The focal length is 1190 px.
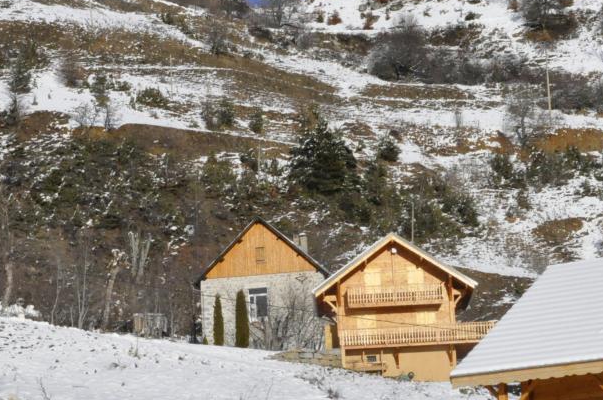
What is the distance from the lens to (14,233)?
5930 centimetres

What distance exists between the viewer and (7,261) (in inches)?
2044

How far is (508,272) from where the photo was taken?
190 feet

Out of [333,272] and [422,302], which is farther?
[333,272]

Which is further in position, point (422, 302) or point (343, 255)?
point (343, 255)

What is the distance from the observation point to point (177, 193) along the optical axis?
6495 centimetres

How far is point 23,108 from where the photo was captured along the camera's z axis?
72.4 meters

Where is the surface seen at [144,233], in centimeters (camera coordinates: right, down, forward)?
(-786, 171, 6086)

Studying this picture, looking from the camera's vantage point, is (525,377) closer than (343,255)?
Yes

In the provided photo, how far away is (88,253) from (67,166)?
32.7 ft

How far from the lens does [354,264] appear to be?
44.4 meters

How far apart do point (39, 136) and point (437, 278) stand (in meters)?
32.3

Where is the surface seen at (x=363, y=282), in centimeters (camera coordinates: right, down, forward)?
(236, 314, 4518)

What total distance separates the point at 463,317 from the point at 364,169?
18997mm

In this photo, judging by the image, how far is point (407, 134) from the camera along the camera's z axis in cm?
7742

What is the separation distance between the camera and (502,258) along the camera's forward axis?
60309 mm

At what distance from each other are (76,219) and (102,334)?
71.6ft

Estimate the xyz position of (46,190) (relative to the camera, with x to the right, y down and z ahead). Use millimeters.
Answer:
(-13306, -456, 64021)

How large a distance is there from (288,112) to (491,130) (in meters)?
13.6

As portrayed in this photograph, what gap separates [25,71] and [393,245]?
124 ft

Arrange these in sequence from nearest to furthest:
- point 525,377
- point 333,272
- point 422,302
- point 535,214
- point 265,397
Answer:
point 525,377 < point 265,397 < point 422,302 < point 333,272 < point 535,214

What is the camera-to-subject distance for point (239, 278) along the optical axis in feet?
169

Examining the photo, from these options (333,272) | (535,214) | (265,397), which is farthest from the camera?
(535,214)
